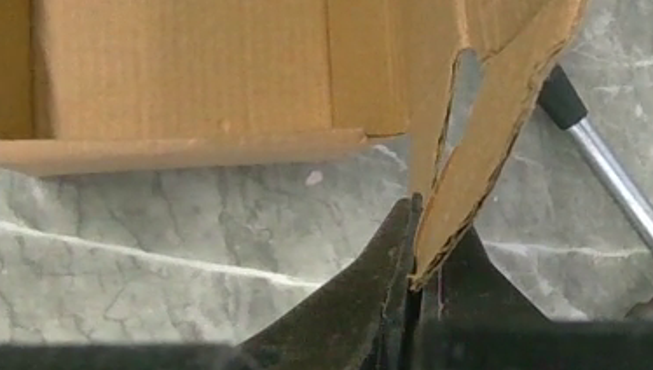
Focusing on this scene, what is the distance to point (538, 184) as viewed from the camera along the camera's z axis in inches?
10.72

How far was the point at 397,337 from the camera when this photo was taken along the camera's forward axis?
0.279 ft

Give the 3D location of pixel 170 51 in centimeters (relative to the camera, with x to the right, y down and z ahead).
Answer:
(-4.7, -4.2, 24.3)

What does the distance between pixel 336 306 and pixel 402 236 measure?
3.1 cm

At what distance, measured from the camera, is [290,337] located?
0.086 metres

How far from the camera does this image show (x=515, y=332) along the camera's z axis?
0.113 feet

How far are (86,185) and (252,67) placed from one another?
0.198ft

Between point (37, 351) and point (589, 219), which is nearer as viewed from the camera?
point (37, 351)

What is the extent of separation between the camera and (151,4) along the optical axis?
243 mm

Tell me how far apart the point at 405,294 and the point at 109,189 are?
0.538 feet

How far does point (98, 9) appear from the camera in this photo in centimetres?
24.1

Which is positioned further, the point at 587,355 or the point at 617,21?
the point at 617,21

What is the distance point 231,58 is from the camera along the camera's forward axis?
0.806 feet

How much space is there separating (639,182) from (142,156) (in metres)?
0.185

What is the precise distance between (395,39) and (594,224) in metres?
0.121

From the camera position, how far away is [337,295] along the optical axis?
9.8cm

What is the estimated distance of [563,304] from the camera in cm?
27.3

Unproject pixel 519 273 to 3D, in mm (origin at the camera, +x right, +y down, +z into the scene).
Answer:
(70, 32, 270)

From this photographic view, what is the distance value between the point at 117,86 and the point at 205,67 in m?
0.026

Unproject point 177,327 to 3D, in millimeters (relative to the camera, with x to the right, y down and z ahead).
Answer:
(-44, 43, 247)

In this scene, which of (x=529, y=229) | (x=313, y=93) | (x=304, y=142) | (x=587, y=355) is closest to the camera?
(x=587, y=355)

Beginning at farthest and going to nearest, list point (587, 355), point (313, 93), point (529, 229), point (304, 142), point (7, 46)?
point (529, 229)
point (313, 93)
point (7, 46)
point (304, 142)
point (587, 355)

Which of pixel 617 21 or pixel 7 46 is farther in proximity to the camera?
pixel 617 21
